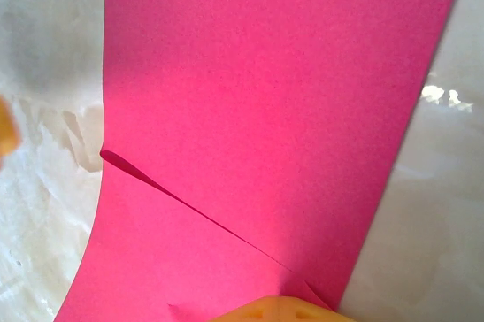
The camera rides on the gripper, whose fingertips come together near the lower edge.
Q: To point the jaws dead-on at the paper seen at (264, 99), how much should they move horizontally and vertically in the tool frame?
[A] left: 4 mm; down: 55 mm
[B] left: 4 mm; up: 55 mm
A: B
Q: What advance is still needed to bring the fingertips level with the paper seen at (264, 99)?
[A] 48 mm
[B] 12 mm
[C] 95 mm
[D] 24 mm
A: B
